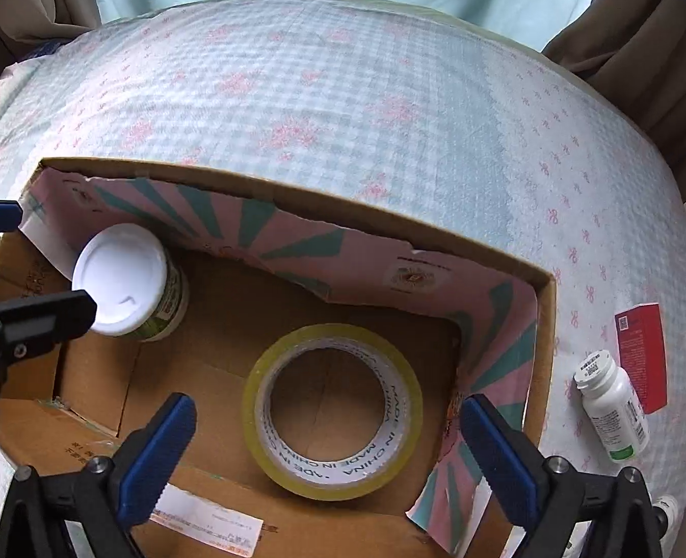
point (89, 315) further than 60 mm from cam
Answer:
Yes
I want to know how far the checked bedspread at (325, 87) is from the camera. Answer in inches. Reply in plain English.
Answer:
The camera is separated from the checked bedspread at (325, 87) by 10.6 in.
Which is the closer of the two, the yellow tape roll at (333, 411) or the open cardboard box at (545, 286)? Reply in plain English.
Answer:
Comparing how far the yellow tape roll at (333, 411) and the open cardboard box at (545, 286) are from the camera, the nearer is the open cardboard box.
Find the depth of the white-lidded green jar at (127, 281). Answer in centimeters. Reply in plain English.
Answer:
The z-distance from the camera to the white-lidded green jar at (127, 281) is 14.6 cm.
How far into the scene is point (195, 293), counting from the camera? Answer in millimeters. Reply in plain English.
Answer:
In this image, the depth of point (195, 293) is roughly 195 mm.
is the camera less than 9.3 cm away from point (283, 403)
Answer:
No
